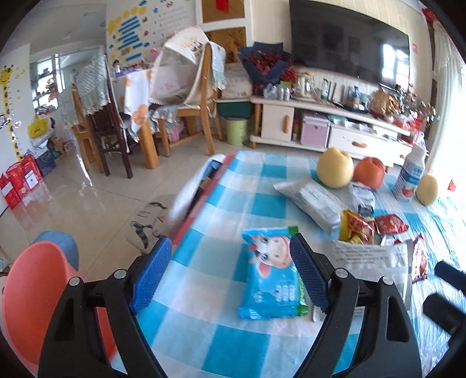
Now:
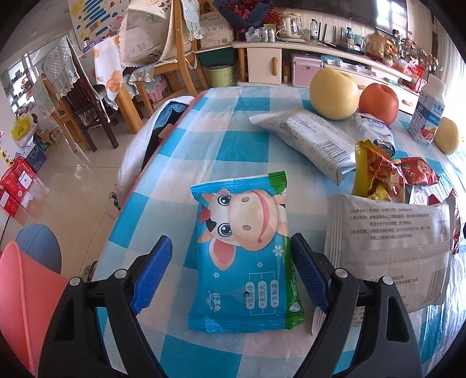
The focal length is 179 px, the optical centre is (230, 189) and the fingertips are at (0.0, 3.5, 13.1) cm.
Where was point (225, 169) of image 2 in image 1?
[257, 221]
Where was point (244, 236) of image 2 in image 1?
[275, 260]
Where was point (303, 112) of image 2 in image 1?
[311, 183]
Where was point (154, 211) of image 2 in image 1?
[208, 243]
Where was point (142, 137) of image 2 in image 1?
[191, 186]
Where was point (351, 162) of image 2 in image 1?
[338, 221]
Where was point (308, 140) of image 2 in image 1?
[313, 206]
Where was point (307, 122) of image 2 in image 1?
[313, 192]
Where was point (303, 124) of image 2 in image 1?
[310, 194]
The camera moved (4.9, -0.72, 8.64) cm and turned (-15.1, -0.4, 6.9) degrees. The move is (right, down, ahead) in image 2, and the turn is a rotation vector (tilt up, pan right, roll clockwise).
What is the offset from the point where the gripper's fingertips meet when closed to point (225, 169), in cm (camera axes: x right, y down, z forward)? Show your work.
Match in image 1: (257, 221)
Lens distortion: small
With the camera's turn undone = (257, 221) rotated by (15.1, 0.4, -6.9) degrees = (259, 170)
Disparity in x = 259 - 225 = 34 px
Pixels from centre = 259 - 230 = 29 px
Depth = (focal length × move right - pixels from centre × move ahead) / disparity = (179 × 4.9 - 29 × 8.64) / 34 = (877.1 - 250.56) / 34 = 626.54 / 34 = 18.4 cm
Right of the camera = (x - centre x) × depth / focal length = (225 - 230) × 18.4 / 179 = -0.5 cm
Down from the camera = (y - centre y) × depth / focal length = (169 - 189) × 18.4 / 179 = -2.1 cm
From the fingertips = (right, down, depth) - fingertips = (-0.5, -2.1, 18.4) - (0.0, 3.5, 13.1) = (-0.5, -5.6, 5.3) cm
Would closing now pinch that exact spot? no
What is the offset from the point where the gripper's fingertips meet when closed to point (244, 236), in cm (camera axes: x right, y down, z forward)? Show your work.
Match in image 1: (275, 260)
Lens distortion: too large to triangulate
Depth by eye ≈ 10.9 cm
Right of the camera = (x - centre x) × depth / focal length = (244 - 230) × 10.9 / 179 = 0.9 cm
Down from the camera = (y - centre y) × depth / focal length = (236 - 189) × 10.9 / 179 = 2.9 cm
From the fingertips = (right, down, depth) - fingertips = (0.9, 2.9, 10.9) - (0.0, 3.5, 13.1) = (0.9, -0.6, -2.2) cm
Would closing now pinch that exact spot? maybe
